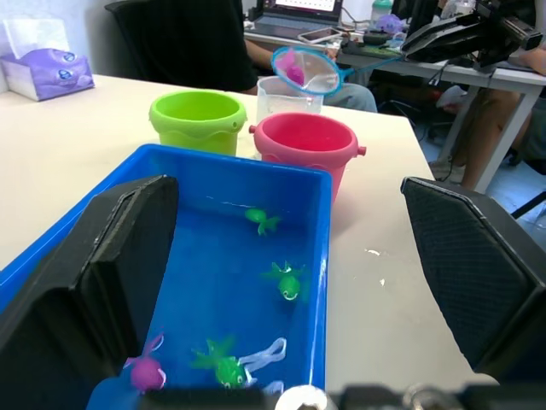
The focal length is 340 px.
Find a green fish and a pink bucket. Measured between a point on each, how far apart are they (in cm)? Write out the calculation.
Green fish: pixel (257, 215), depth ≈ 32.9 cm
Pink bucket: pixel (294, 138), depth ≈ 41.0 cm
Gap across the image ≈ 10.0 cm
Depth gap = 41.0 − 32.9 = 8.1 cm
Distance = √(gap across the image² + depth gap²) = √(10.0² + 8.1²) = 12.9 cm
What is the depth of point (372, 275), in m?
0.313
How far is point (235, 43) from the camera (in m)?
0.893
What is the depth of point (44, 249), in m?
0.210
